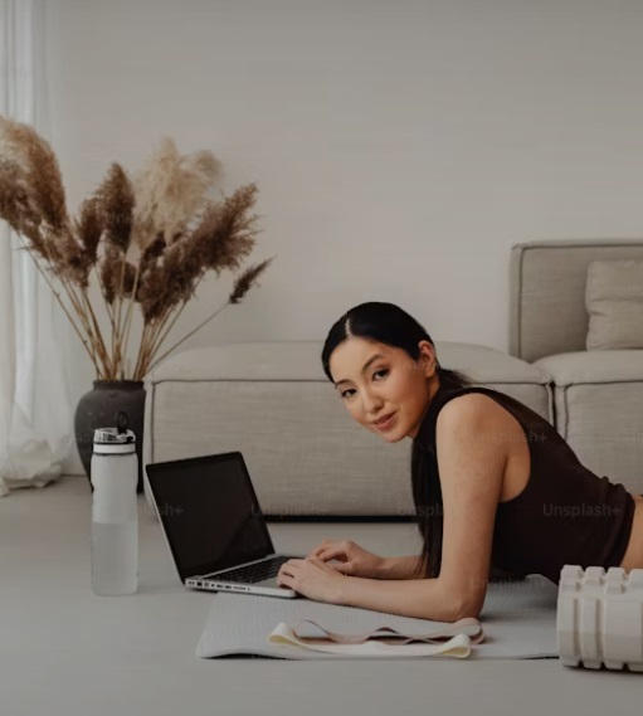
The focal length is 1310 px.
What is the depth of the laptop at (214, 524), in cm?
260.2
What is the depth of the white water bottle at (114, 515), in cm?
242.4
